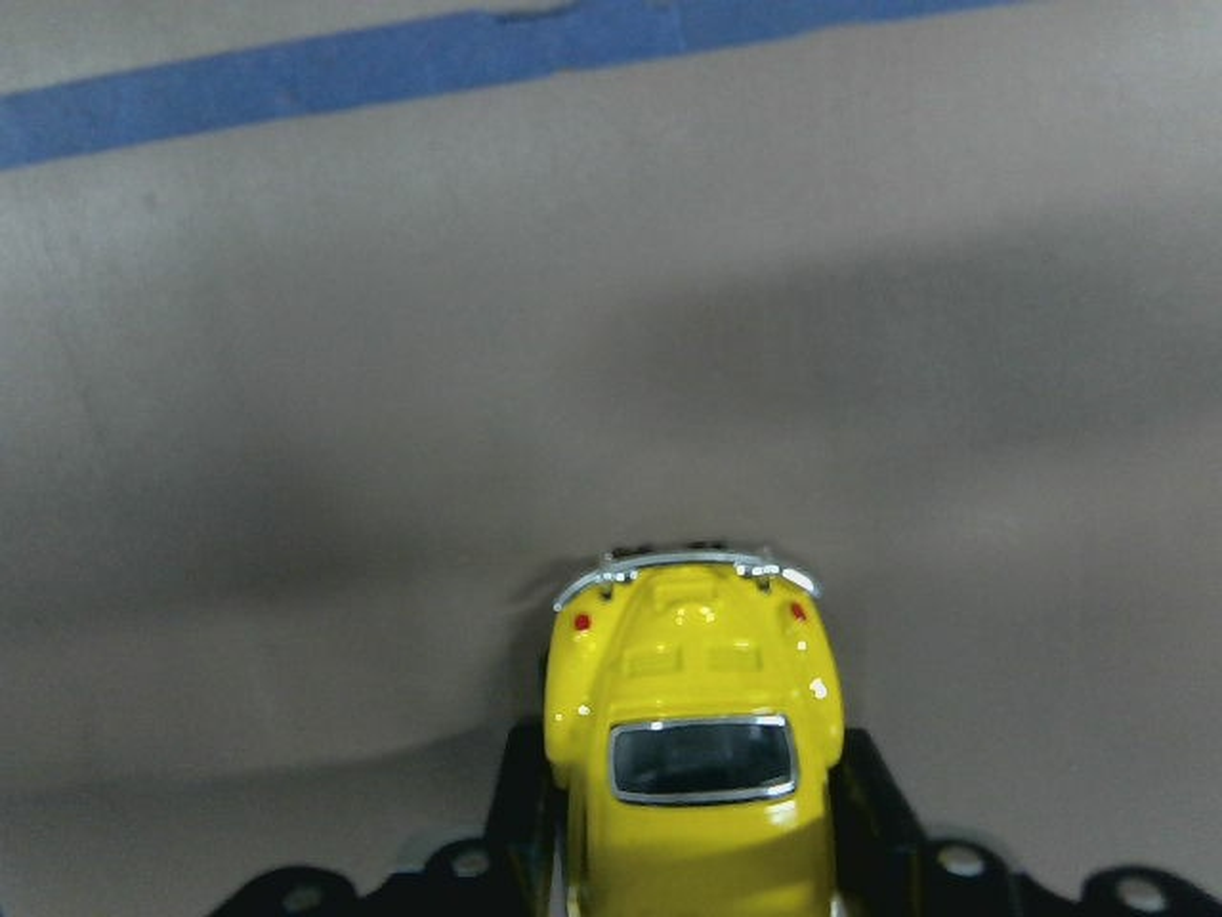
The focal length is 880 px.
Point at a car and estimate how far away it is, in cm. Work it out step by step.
Location: (694, 707)
Edges: (545, 729), (842, 729)
Size in pixels = 842 − 545 = 297 px
Actual size ≈ 4.5 cm
Distance = focal length × actual size / size in pixels = 880 × 4.5 / 297 = 13.3 cm
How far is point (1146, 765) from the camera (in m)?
0.155
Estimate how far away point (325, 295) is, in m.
0.134
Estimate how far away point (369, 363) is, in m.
0.136
